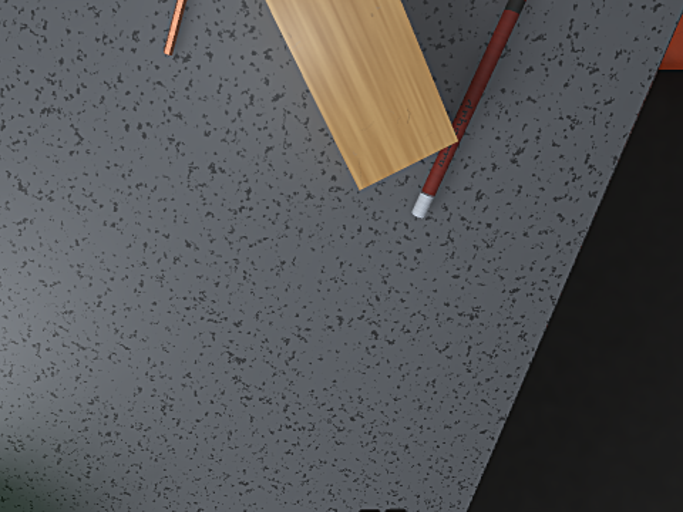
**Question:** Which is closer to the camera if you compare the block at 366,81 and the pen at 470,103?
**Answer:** Of the pen at 470,103 and the block at 366,81, the one nearer the lens is the block.

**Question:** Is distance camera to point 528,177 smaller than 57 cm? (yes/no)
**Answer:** Yes.

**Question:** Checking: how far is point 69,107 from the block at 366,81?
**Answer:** Point 69,107 and the block at 366,81 are 14.4 cm apart.

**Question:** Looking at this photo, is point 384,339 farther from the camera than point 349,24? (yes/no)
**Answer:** Yes.

